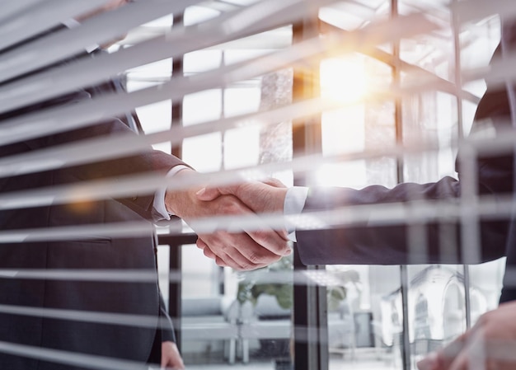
Measured end to end, the white dress shirt cuff at pixel [294, 207] is approximately 8 centimetres.
Comparing how far the suit sleeve at pixel [429, 231] and the white shirt sleeve at pixel [161, 197] are from the camera, the nearer is the suit sleeve.
